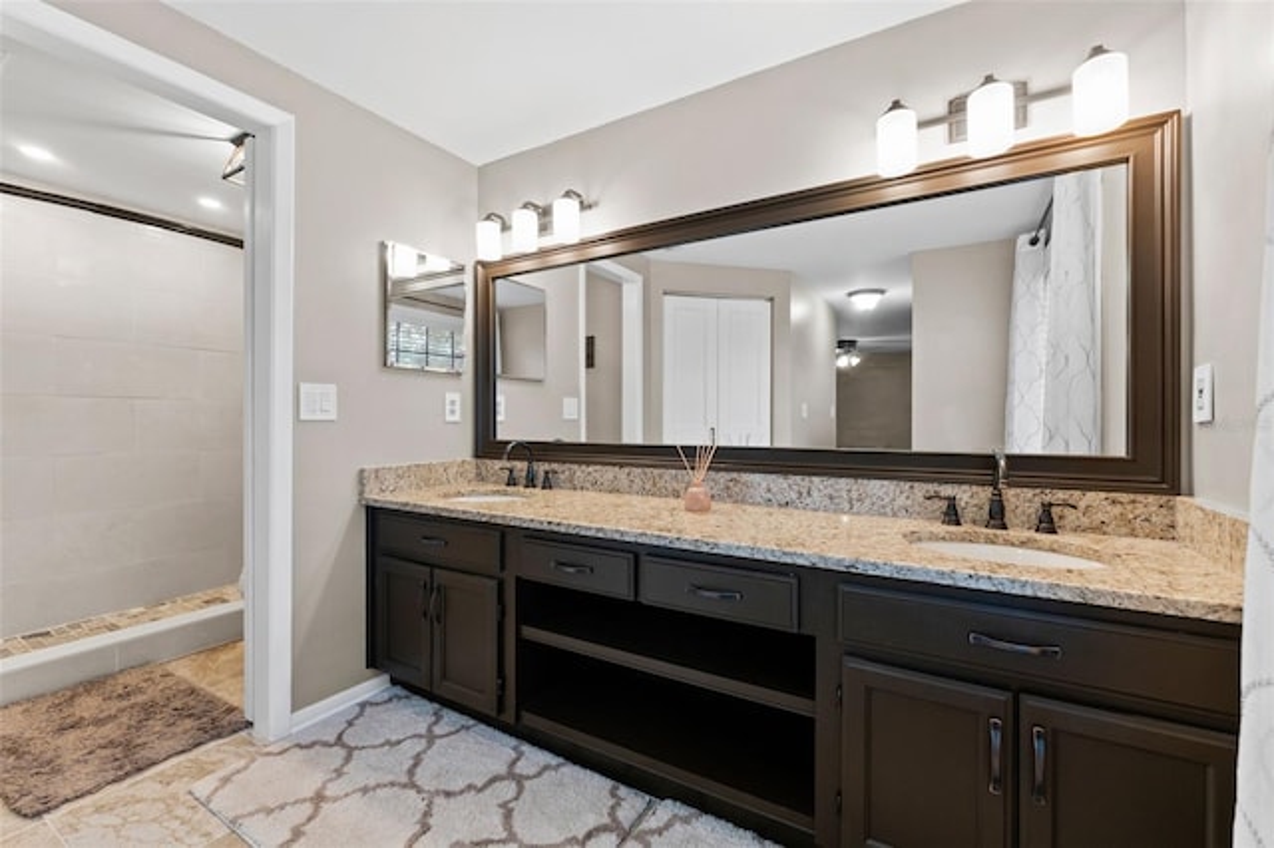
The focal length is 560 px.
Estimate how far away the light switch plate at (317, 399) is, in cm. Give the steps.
Opposite edges: (297, 401), (337, 401)
Real span ≈ 14.7 cm
Apparent span = 337 − 297 = 40 px
Depth = focal length × real span / apparent span = 560 × 14.7 / 40 = 205.8 cm
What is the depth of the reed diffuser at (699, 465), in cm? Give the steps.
Opposite edges: (714, 427), (688, 511)
Real span ≈ 32.1 cm
Apparent span = √((714 − 688)² + (511 − 427)²) = 88 px
Depth = focal length × real span / apparent span = 560 × 32.1 / 88 = 204.3 cm
